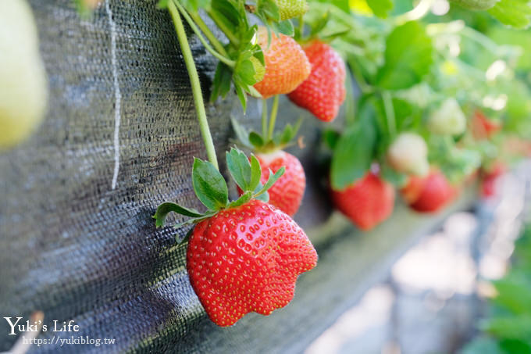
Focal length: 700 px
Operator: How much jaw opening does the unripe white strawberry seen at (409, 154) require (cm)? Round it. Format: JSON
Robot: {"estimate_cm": 2}
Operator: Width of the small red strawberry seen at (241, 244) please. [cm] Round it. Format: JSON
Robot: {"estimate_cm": 4}
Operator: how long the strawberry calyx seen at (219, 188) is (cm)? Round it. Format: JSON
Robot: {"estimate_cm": 5}
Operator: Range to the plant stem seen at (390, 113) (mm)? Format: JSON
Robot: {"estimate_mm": 387}
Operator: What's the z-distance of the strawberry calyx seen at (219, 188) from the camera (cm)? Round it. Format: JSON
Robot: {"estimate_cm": 24}
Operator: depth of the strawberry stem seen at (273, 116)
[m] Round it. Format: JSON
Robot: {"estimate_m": 0.28}
